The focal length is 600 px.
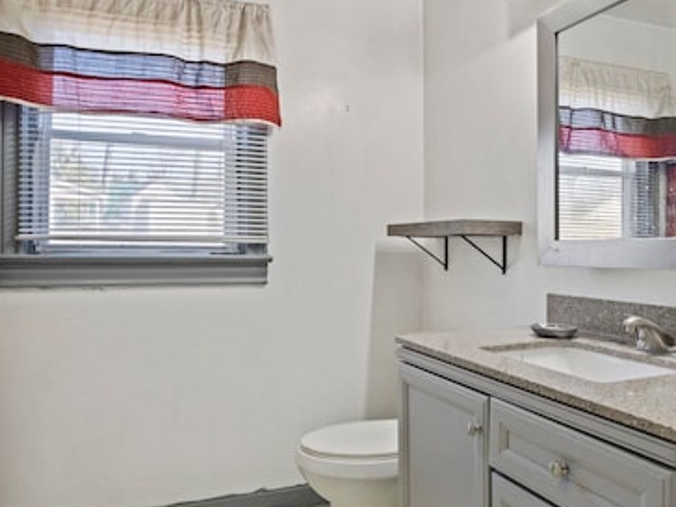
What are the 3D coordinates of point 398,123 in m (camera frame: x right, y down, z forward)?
(0.27, -0.59, 2.70)

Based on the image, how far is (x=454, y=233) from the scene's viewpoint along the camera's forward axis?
211 centimetres

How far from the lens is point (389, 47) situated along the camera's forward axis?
268cm

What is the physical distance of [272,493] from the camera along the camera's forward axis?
97.1 inches

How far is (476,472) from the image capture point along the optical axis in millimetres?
1389

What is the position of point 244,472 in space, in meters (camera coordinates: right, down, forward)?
(-0.38, 0.88, 2.44)

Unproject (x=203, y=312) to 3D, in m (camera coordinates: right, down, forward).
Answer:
(-0.53, 0.23, 2.38)

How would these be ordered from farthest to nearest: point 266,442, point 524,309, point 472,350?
point 266,442 → point 524,309 → point 472,350

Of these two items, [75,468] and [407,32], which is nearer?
[75,468]

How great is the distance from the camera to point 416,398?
1.67 m

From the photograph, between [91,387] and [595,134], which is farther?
[91,387]

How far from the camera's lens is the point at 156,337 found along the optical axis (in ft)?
7.63

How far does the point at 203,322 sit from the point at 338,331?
58 cm

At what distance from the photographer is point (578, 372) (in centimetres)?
165

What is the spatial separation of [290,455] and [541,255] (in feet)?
4.35

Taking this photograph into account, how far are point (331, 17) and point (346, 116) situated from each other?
16.8 inches

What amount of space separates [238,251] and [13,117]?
0.93 meters

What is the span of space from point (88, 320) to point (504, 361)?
1550 millimetres

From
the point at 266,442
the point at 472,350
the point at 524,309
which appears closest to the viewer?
the point at 472,350

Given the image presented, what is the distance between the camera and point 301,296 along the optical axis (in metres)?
2.53

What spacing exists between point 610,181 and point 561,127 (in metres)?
0.26

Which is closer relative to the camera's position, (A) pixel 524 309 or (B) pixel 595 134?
(B) pixel 595 134

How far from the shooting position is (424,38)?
8.93 ft
